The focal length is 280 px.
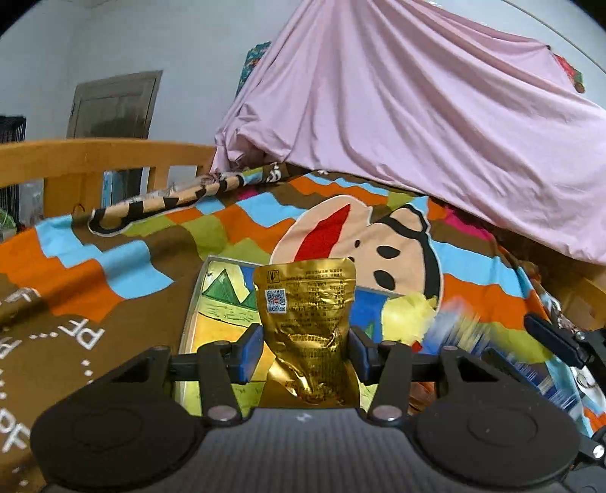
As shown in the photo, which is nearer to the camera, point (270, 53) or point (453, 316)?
point (453, 316)

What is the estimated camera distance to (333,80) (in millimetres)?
774

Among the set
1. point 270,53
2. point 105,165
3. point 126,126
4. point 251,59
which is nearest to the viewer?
point 105,165

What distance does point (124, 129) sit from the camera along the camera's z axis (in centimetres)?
117.6

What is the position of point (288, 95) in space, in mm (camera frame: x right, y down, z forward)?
(-50, -518, 759)

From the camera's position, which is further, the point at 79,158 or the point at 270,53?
the point at 270,53

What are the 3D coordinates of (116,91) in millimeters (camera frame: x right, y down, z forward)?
(-1096, -994, 1124)

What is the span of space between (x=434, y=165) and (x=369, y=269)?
1.270 ft

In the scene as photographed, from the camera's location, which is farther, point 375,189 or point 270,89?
point 270,89

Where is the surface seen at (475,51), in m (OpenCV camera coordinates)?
(0.508, -0.632, 0.540)

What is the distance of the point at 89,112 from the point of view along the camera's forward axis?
1.205m

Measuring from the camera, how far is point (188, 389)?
0.206m

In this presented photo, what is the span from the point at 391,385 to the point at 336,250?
41.9 centimetres

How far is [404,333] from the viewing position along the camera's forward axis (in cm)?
39.7

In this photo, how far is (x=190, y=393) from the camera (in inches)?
8.01

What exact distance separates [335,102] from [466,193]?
0.484 m

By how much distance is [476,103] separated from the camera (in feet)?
1.894

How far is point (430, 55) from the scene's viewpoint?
61.7 cm

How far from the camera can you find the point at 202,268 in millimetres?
316

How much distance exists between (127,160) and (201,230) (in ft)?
0.809

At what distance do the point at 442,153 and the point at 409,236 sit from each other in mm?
296

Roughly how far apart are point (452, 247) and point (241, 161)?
58.9 cm

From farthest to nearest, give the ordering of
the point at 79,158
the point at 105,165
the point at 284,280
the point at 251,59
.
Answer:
1. the point at 251,59
2. the point at 105,165
3. the point at 79,158
4. the point at 284,280
